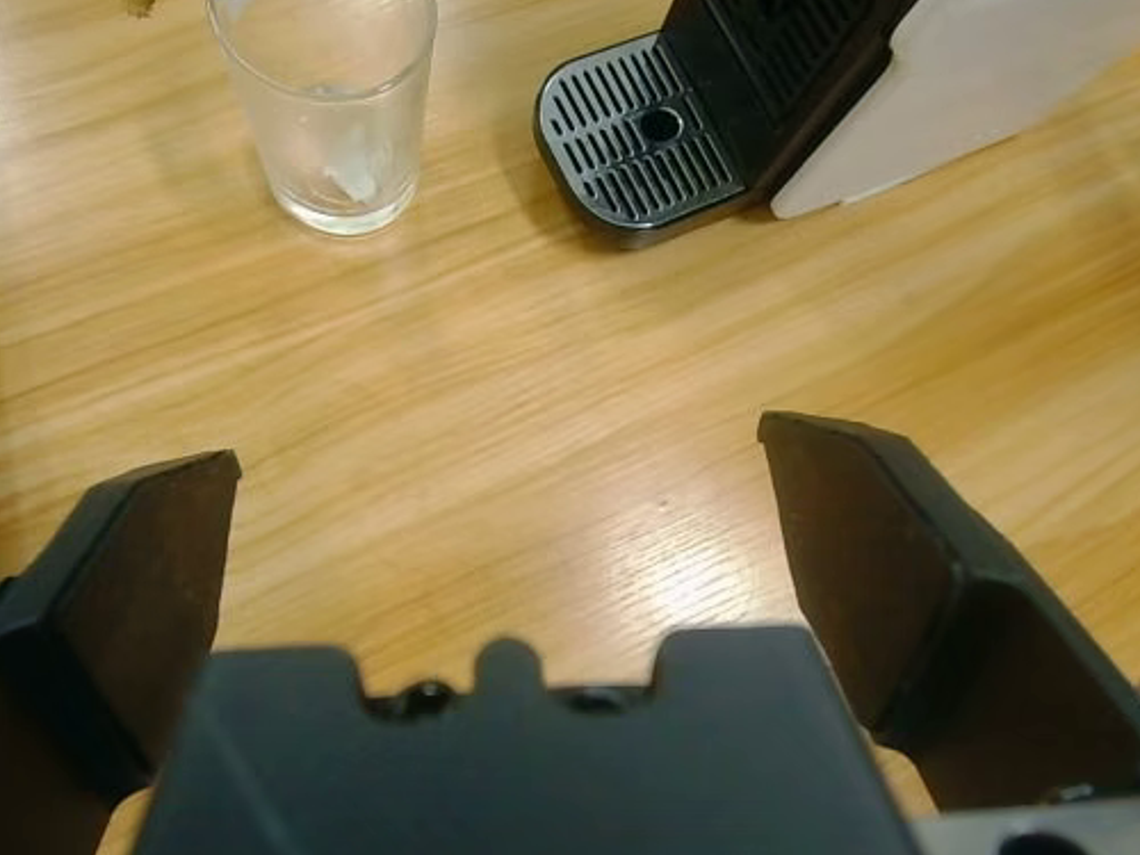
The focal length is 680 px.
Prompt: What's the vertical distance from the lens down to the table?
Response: The lens's height over the table is 27.5 cm.

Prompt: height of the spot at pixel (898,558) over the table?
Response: Measured up from the table, the spot at pixel (898,558) is at 20.0 cm.

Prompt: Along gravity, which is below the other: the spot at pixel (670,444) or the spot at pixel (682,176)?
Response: The one that's lower is the spot at pixel (670,444).

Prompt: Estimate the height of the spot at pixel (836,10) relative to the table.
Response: Measured up from the table, the spot at pixel (836,10) is at 10.2 cm.

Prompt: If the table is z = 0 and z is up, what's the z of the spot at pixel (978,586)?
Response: Relative to the table, the height of the spot at pixel (978,586) is 21.1 cm.

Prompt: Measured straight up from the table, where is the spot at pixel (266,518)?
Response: The spot at pixel (266,518) is 0.0 cm above the table.

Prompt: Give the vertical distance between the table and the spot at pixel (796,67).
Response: Relative to the table, the height of the spot at pixel (796,67) is 7.6 cm.

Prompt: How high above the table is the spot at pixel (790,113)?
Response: Relative to the table, the height of the spot at pixel (790,113) is 6.3 cm.

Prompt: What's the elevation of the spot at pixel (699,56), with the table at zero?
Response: The spot at pixel (699,56) is 4.0 cm above the table.

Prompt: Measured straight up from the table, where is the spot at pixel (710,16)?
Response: Relative to the table, the height of the spot at pixel (710,16) is 5.4 cm.

